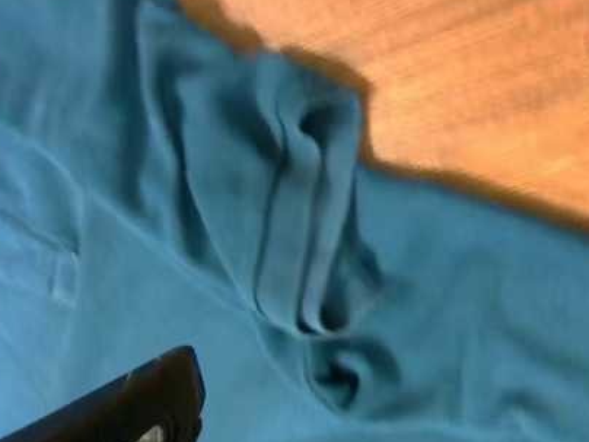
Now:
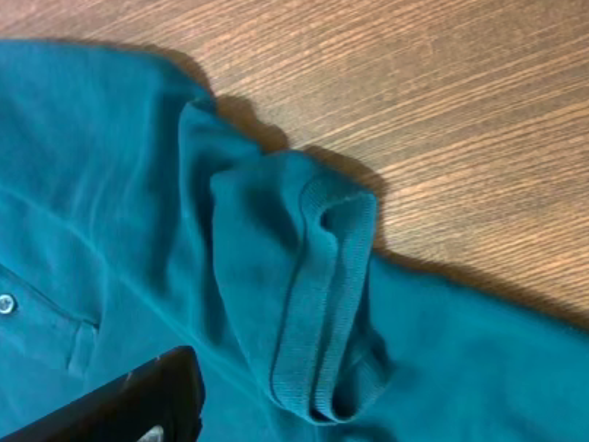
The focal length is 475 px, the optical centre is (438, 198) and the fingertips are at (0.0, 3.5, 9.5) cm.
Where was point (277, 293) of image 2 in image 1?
[257, 205]
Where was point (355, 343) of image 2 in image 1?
[342, 256]
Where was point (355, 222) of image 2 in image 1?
[337, 127]
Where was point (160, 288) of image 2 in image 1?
[134, 205]
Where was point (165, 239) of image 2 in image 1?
[134, 153]
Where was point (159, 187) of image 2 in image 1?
[122, 95]
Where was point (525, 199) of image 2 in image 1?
[524, 96]
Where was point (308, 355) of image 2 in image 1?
[293, 269]
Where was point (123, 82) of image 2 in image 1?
out of view
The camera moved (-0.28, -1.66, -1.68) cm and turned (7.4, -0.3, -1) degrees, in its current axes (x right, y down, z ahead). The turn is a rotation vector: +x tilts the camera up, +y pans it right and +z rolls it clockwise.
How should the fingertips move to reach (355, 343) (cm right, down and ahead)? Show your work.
Same point in image 1: (342, 256)
Lens distortion: small
Without the rotation = (342, 256) rotated by (-7.4, 0.3, 1) degrees = (341, 318)
Parallax in y = 318 - 343 = -25 px
Pixels from centre = 318 - 198 = 120 px
Depth = (focal length * move down - pixels from centre * move ahead) / parallax = (475 * (-1.66) - 120 * (-1.68)) / (-25) = (-788.5 - (-201.6)) / (-25) = -586.9 / (-25) = 23.5 cm
Right of the camera = (x - centre x) * depth / focal length = (355 - 438) * 23.5 / 475 = -4.1 cm
Down from the camera = (y - centre y) * depth / focal length = (343 - 198) * 23.5 / 475 = 7.2 cm
From the fingertips = (right, down, depth) - fingertips = (-4.1, 7.2, 23.5) - (0.0, 3.5, 9.5) = (-4.1, 3.7, 14.0) cm
Would closing now pinch that exact spot? no
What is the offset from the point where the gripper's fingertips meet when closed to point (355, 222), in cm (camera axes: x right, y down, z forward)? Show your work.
Same point in image 1: (337, 127)
Lens distortion: small
Without the rotation = (337, 127) rotated by (-7.4, 0.3, 1) degrees = (341, 187)
Parallax in y = 187 - 222 = -35 px
Pixels from centre = 187 - 198 = -11 px
Depth = (focal length * move down - pixels from centre * move ahead) / parallax = (475 * (-1.66) - (-11) * (-1.68)) / (-35) = (-788.5 - 18.48) / (-35) = -806.98 / (-35) = 23.1 cm
Right of the camera = (x - centre x) * depth / focal length = (355 - 438) * 23.1 / 475 = -4.0 cm
Down from the camera = (y - centre y) * depth / focal length = (222 - 198) * 23.1 / 475 = 1.2 cm
From the fingertips = (right, down, depth) - fingertips = (-4.0, 1.2, 23.1) - (0.0, 3.5, 9.5) = (-4.0, -2.3, 13.6) cm
Would closing now pinch that exact spot? no
